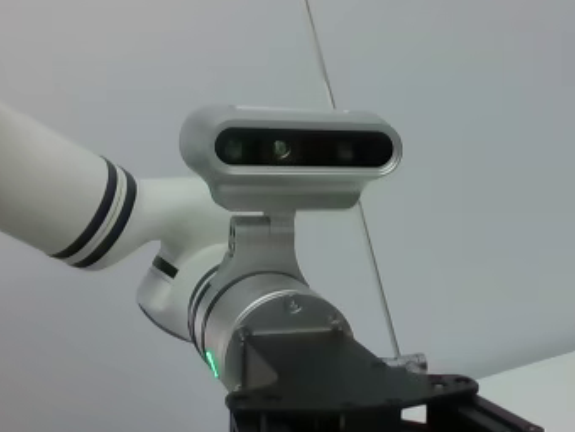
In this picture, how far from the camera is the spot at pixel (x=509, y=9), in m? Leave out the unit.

0.814

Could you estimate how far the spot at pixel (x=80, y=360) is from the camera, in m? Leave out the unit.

0.828

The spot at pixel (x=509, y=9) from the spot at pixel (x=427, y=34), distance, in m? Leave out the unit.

0.070

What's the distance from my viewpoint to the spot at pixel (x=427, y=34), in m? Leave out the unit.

0.815

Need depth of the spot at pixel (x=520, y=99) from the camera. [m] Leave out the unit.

0.820

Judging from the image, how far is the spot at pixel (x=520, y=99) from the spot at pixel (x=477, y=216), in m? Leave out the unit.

0.101

